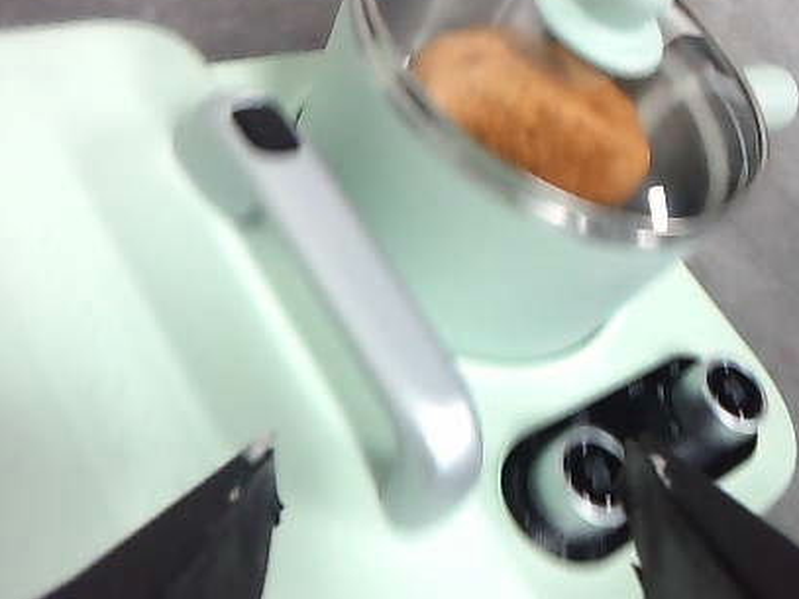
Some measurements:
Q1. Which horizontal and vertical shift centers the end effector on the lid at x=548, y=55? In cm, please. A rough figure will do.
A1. 3 centimetres to the right, 3 centimetres up

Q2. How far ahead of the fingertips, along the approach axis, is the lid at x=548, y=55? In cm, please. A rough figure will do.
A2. about 20 centimetres

